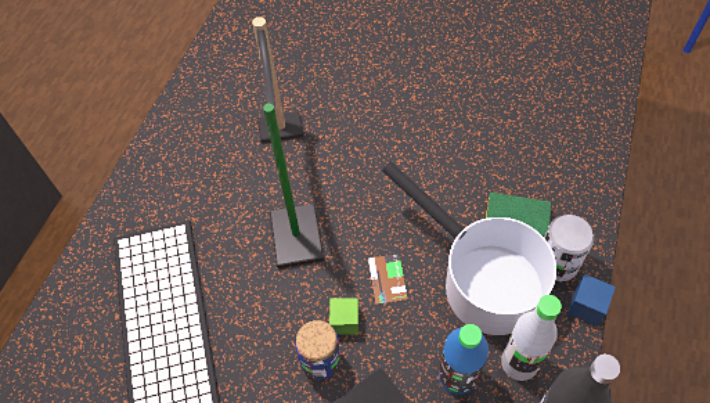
The camera is separated from the spot at x=689, y=9 by 258.1 cm.
In this image, the depth of the can at x=569, y=244 is roughly 107.9 cm.
Along the camera's viewing axis, the keyboard at x=168, y=363 is 110.4 cm out.
Along the camera's viewing axis, the spot at x=78, y=204 is 221.0 cm out.
